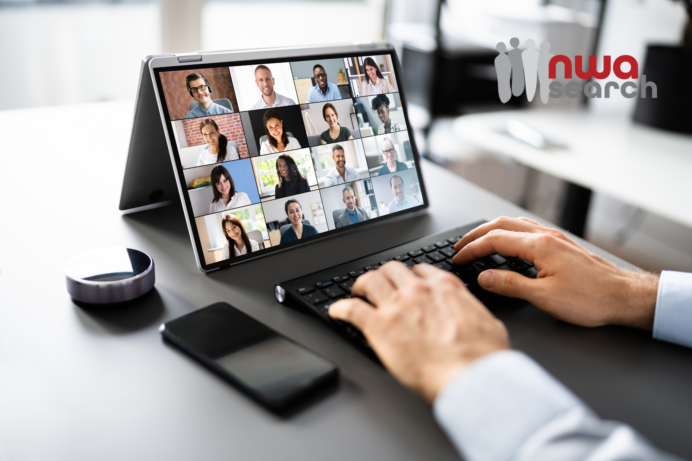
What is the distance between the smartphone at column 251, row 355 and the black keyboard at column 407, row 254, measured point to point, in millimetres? approx. 208 millimetres
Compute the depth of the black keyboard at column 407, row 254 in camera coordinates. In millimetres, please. approx. 660 millimetres
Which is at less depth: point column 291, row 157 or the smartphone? the smartphone
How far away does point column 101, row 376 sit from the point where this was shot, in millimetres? approx. 511 millimetres
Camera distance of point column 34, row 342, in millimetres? approx. 543 millimetres
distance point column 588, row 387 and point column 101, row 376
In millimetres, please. approx. 375 millimetres
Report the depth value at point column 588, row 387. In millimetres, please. approx. 528 millimetres
